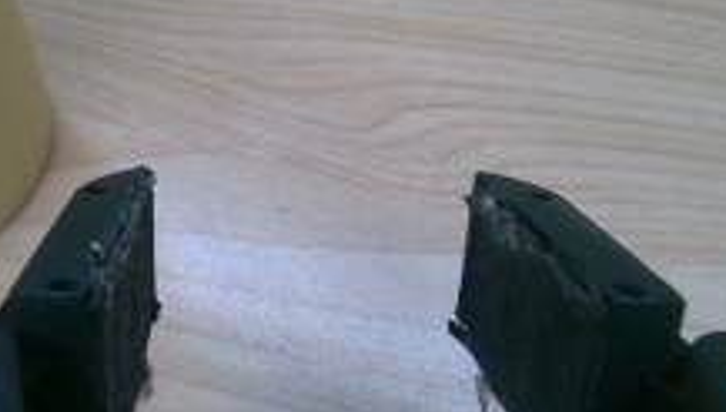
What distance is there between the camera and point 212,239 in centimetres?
15.2

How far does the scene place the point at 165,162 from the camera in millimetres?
163

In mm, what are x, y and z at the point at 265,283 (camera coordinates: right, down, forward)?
(-20, 16, 146)

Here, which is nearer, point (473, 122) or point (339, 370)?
point (339, 370)

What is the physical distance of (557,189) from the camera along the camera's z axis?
16.0 centimetres

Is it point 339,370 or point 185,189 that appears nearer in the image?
point 339,370

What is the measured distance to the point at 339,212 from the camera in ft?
0.51

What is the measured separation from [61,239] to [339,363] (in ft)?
0.23

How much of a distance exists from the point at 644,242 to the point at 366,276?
55mm

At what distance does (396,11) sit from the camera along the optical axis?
0.624 ft

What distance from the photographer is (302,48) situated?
183 millimetres

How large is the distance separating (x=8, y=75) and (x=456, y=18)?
109 millimetres

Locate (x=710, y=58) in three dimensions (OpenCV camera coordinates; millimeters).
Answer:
(79, -34, 181)

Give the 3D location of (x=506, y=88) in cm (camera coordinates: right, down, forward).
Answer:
(3.2, -2.7, 17.5)

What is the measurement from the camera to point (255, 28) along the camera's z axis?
187mm

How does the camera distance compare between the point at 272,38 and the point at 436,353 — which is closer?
the point at 436,353

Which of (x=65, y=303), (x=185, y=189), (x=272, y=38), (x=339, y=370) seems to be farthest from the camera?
(x=272, y=38)

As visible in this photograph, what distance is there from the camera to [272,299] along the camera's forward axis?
0.472 feet

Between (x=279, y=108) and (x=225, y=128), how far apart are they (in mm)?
14

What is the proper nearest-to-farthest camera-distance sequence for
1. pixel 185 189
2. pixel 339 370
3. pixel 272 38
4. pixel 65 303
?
pixel 65 303, pixel 339 370, pixel 185 189, pixel 272 38

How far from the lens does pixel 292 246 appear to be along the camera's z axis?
0.495 ft

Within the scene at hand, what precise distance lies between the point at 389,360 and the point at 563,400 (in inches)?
2.27
